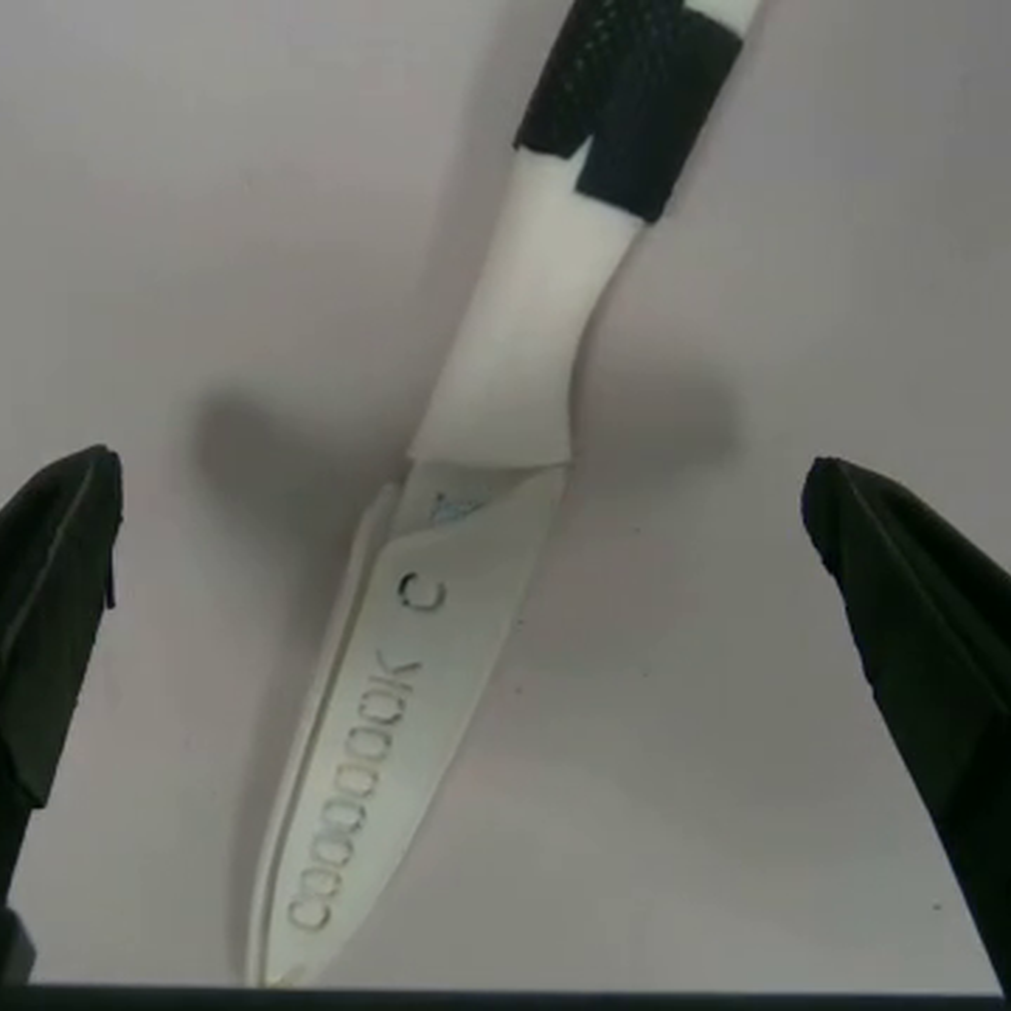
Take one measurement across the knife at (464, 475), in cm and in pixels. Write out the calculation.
Actual size ≈ 2.4 cm
Edges: (411, 454), (554, 512)
Apparent size = √((554 - 411)² + (512 - 454)²) = 154 px
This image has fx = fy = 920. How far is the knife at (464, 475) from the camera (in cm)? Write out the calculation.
Distance = focal length × actual size / apparent size = 920 × 2.4 / 154 = 14.3 cm
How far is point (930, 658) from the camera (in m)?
0.094
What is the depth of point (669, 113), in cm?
12.6
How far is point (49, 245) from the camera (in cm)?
14.7
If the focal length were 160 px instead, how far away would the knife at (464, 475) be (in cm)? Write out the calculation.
Distance = focal length × actual size / apparent size = 160 × 2.4 / 154 = 2.5 cm
